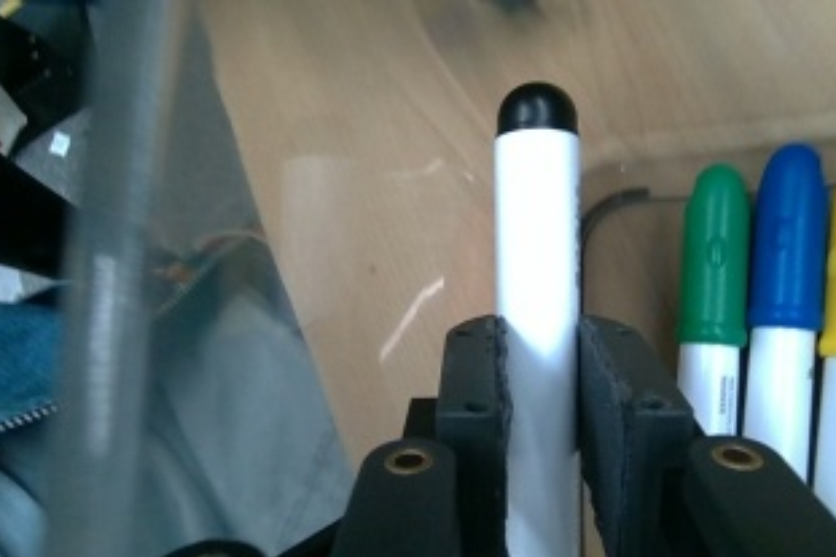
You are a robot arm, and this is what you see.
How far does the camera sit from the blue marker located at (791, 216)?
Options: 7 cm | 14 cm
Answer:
14 cm
